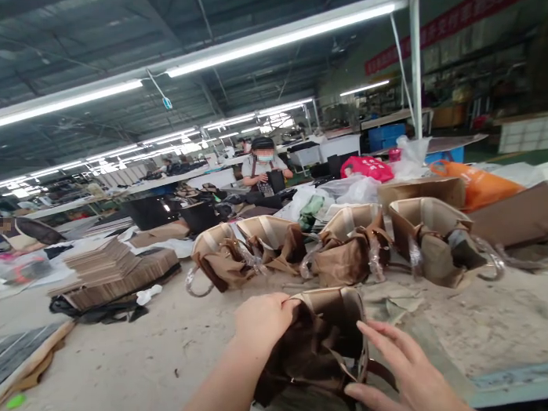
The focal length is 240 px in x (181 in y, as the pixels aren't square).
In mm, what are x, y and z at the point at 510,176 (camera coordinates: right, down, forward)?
(926, -147, 994)

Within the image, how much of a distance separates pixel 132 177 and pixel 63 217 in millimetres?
2324

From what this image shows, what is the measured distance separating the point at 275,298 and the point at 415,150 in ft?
5.40

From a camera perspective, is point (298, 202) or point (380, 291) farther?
point (298, 202)

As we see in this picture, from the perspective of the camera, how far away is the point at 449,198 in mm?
947

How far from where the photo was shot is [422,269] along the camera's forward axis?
50.6 cm

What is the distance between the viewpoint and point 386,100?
337.02 inches

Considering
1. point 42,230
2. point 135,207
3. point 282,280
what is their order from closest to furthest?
point 282,280, point 135,207, point 42,230

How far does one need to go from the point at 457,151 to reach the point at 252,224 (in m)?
2.25

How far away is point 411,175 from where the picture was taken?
1.40 m

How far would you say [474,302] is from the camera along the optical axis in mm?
506

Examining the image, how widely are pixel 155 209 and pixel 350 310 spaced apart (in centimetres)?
130.0

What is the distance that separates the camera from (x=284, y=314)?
1.058 ft

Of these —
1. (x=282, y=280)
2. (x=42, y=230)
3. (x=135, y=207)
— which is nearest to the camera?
(x=282, y=280)

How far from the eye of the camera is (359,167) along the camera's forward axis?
1415 mm

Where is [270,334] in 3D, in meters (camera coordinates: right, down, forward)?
(-0.005, 0.220, 0.280)

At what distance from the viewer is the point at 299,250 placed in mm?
767

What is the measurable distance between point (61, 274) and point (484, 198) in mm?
2087

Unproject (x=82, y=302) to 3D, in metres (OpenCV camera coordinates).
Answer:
(-0.689, 0.458, 0.801)

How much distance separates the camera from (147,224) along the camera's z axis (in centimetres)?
138.2

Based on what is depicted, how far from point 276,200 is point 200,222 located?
46.6 centimetres

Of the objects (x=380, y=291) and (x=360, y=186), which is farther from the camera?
(x=360, y=186)
